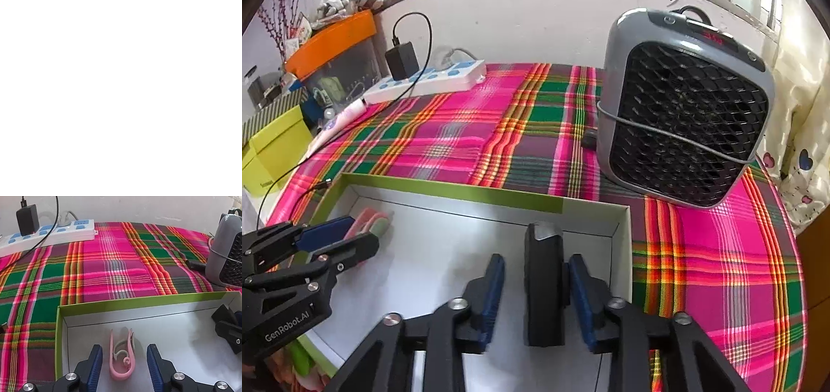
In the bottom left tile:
Camera-to-green-rimmed box at (136, 302) range?

approx. 0.141 metres

What's the range from the camera to the spot at pixel (228, 359)?

approx. 0.129 metres

What is the Euclidean distance between the spot at pixel (120, 333) and the pink clip at (122, 356)?

approx. 0.029 metres

Report the depth value at the white power strip at (41, 235).

approx. 0.260 metres

